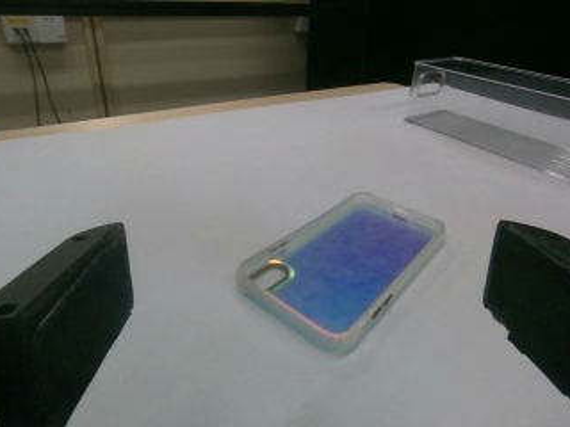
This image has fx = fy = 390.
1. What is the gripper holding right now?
Nothing
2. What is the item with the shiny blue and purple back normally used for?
It is a phone case, used to protect a phone from knocks and scratches.
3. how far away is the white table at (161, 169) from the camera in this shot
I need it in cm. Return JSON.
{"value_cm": 33.7}
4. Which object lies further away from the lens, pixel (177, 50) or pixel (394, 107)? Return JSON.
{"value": "pixel (177, 50)"}
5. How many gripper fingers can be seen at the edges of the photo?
Two gripper fingers can be seen.
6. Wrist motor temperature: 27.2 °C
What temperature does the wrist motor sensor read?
27.2 °C
